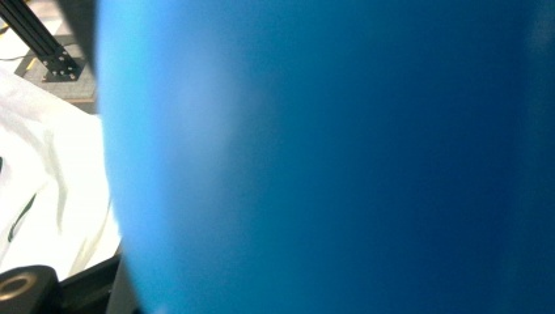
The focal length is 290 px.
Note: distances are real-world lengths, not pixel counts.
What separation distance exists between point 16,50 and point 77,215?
65.18 inches

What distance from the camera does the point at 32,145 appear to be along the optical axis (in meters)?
0.33

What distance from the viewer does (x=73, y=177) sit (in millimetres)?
352

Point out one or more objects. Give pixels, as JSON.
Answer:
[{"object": "blue wall", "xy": [327, 157]}]

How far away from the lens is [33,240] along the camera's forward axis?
30.6 centimetres

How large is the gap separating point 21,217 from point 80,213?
0.176 ft

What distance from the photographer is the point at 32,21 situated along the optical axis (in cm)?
124.7

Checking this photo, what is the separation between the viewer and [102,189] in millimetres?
376

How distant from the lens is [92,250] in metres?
0.35

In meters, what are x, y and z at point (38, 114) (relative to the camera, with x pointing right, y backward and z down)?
(-0.271, -0.321, -0.048)

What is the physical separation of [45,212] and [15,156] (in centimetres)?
7.2

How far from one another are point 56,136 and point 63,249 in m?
0.13

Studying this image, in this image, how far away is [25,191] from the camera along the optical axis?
0.31 metres

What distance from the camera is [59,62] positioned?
137.4 cm

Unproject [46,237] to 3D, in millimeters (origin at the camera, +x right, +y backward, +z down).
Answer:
(-255, -313, 90)
